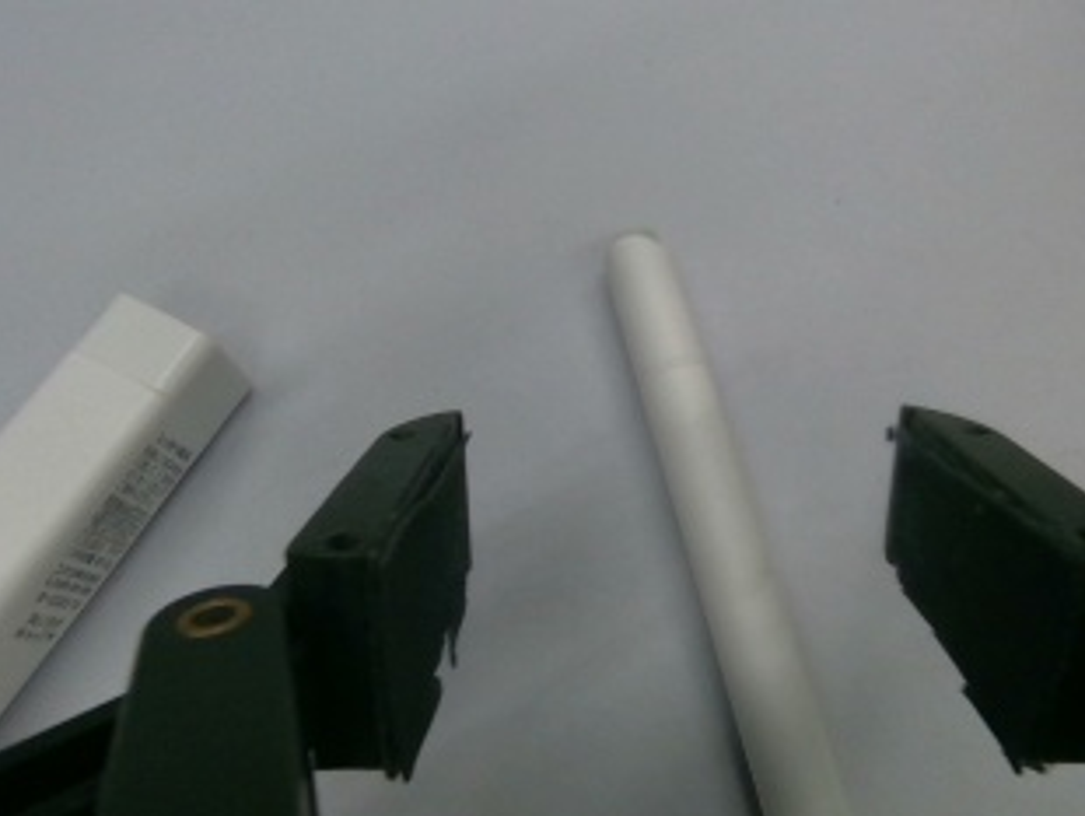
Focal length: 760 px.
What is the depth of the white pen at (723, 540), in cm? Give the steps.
Real size ≈ 1.2 cm
Opposite edges: (686, 552), (760, 530)
Size in pixels = √((760 - 686)² + (552 - 530)²) = 77 px
Distance = focal length × real size / size in pixels = 760 × 1.2 / 77 = 11.8 cm
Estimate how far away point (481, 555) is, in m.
0.131
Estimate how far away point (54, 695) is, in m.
0.121
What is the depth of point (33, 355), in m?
0.140
